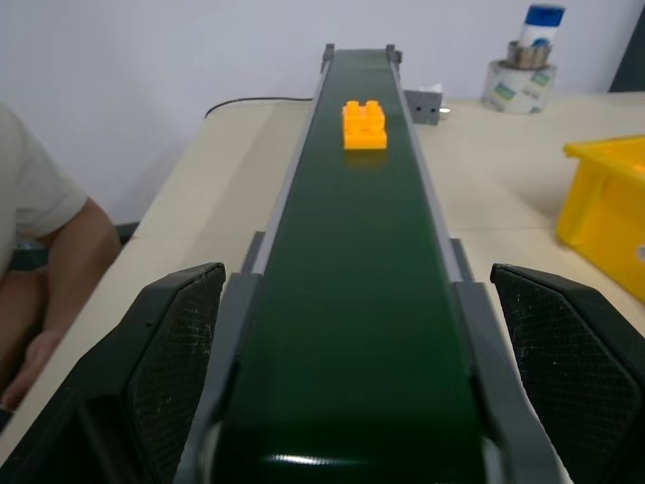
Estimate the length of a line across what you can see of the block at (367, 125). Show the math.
Physical span ≈ 3.1 cm
Endpoints: (342, 125), (385, 125)
Span in pixels = 385 - 342 = 43 px
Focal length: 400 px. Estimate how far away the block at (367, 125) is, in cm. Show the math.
Depth = focal length * physical span / span in pixels = 400 * 3.1 / 43 = 28.8 cm
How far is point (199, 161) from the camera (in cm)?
46.9
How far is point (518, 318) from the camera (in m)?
0.093
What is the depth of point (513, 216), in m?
0.355
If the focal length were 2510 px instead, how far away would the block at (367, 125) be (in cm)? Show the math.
Depth = focal length * physical span / span in pixels = 2510 * 3.1 / 43 = 181.0 cm
